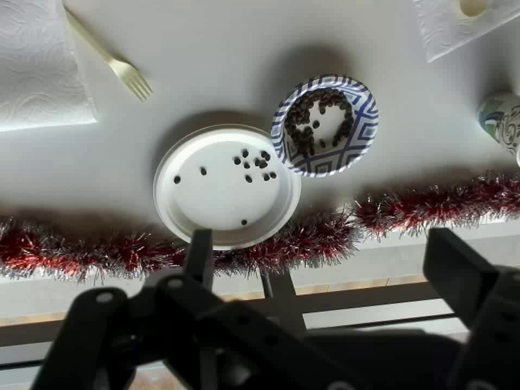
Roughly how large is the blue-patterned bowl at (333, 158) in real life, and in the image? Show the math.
Physical size: about 14.7 cm
Edges: (274, 148), (375, 102)
Size in the image = sqrt((375 - 274)^2 + (148 - 102)^2) = 111 px
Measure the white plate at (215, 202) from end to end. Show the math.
Physical size: about 20.2 cm
Edges: (169, 229), (274, 152)
Size in the image = sqrt((274 - 169)^2 + (229 - 152)^2) = 130 px
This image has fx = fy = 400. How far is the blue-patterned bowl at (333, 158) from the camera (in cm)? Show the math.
Distance = focal length * physical size / size in the image = 400 * 14.7 / 111 = 53.0 cm
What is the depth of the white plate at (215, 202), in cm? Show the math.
Distance = focal length * physical size / size in the image = 400 * 20.2 / 130 = 62.2 cm
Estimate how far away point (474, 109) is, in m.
0.598
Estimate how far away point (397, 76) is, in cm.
55.3
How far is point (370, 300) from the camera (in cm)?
74.0
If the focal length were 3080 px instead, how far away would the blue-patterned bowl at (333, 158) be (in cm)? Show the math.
Distance = focal length * physical size / size in the image = 3080 * 14.7 / 111 = 407.9 cm
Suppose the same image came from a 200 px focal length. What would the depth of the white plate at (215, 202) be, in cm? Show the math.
Distance = focal length * physical size / size in the image = 200 * 20.2 / 130 = 31.1 cm
